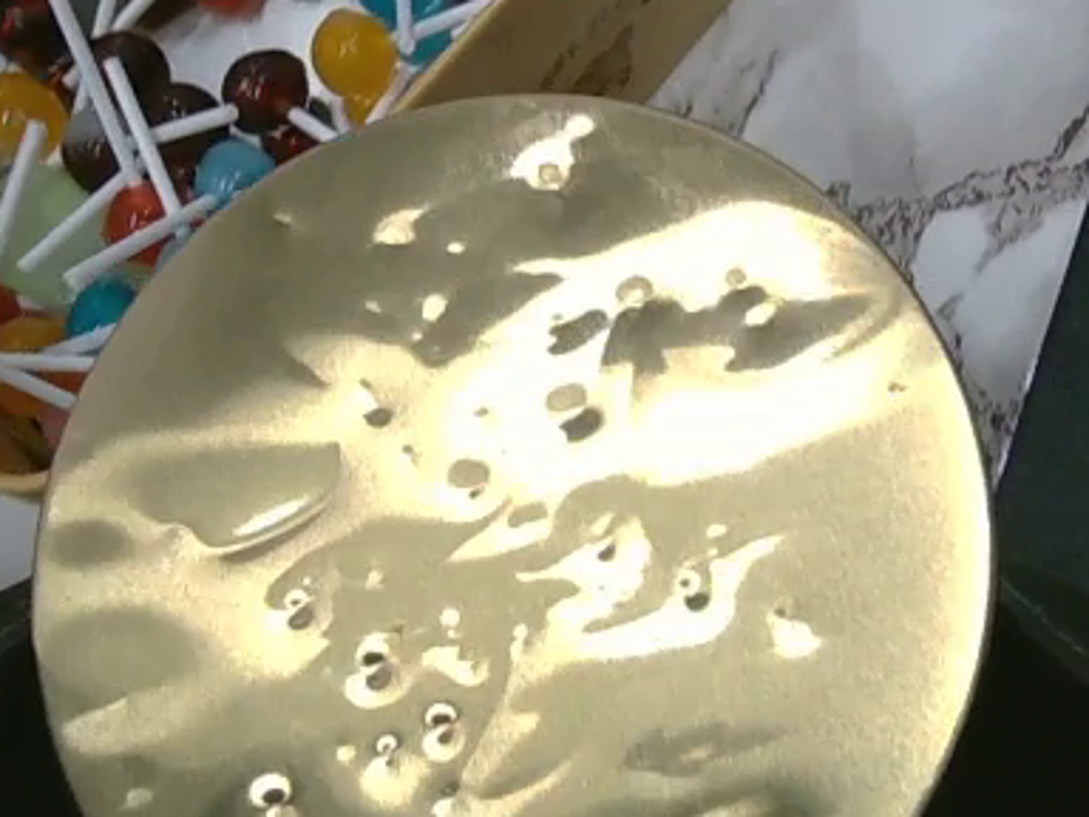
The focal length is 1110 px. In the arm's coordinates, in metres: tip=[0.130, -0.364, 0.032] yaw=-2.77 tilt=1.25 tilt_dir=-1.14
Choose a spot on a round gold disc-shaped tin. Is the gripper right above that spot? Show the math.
Round gold disc-shaped tin: pixel (514, 546)
Spot straight below the gripper: (552, 522)
Error right in the image ≈ 0.008 m (measured parallel to the ground, though from here the point appears left of the landing spot)
Error up in the image ≈ -0.017 m
Image right, in the arm's axes = (cos(yaw), sin(yaw)) = (cos(-2.77), sin(-2.77)) = (-0.932, -0.363)
Image up, in the arm's axes = (-sin(yaw), cos(yaw)) = (0.363, -0.932)
Move = error right * image right + error up * image up = 0.008 * (-0.932, -0.363) + (-0.017) * (0.363, -0.932) = (-0.014, 0.013) m
New position = tip + move = (0.130, -0.364) + (-0.014, 0.013) = (0.116, -0.351) m
Distance to move = sqrt((-0.014)^2 + 0.013^2) = 0.019 m
Lined up (within 0.02 m)? 0.019 < 0.02, so yes
